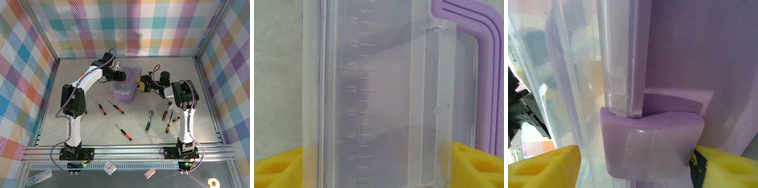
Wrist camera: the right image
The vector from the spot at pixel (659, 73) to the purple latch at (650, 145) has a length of 3.5 centimetres.
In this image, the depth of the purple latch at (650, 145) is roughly 7.5 centimetres.
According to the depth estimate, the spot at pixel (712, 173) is 6.5 centimetres from the camera.
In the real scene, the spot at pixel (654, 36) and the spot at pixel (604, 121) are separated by 4.4 centimetres, point to point.
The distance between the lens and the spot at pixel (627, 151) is 7.8 centimetres.
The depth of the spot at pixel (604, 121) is 7.4 centimetres.
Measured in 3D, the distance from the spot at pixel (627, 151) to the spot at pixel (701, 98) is 4.5 centimetres.
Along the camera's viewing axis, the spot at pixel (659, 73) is 7.0 centimetres out.
